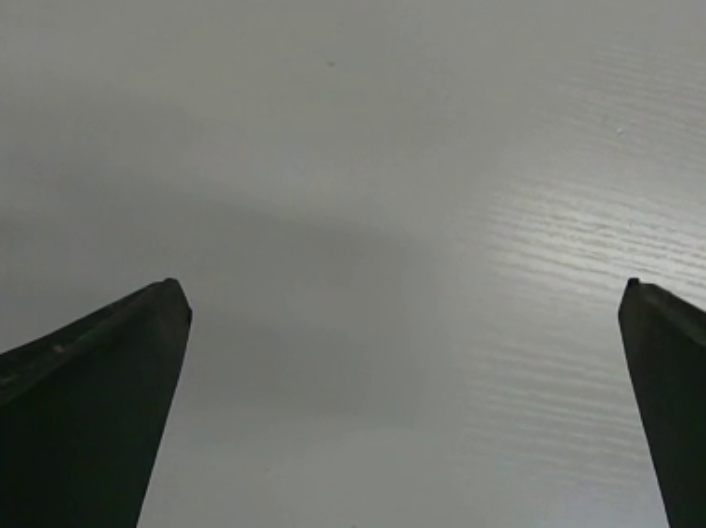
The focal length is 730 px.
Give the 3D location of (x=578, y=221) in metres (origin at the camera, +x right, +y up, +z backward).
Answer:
(0.090, 0.017, -0.284)

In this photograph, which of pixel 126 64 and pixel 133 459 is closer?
pixel 133 459

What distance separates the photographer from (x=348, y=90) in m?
0.28

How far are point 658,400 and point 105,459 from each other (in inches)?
3.55

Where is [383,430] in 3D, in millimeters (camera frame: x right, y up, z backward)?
(13, -65, -292)

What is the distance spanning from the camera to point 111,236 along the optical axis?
29.2cm

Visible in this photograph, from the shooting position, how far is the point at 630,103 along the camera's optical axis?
28.0 cm

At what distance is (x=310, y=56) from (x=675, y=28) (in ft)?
0.48

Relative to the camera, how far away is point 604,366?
0.29 meters

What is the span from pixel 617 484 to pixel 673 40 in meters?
0.18

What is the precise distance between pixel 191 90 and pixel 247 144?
0.099 feet

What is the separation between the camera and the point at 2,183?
293 mm

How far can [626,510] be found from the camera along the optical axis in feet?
0.95

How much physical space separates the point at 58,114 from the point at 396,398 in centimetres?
17.0

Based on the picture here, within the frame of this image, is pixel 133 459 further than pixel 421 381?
No

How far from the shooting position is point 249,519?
29.6cm

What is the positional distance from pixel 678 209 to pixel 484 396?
0.11 meters

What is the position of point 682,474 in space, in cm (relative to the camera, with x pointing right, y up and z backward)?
(5.1, -3.3, -11.1)

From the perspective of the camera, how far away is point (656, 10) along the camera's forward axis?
27.7 centimetres

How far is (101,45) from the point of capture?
288mm
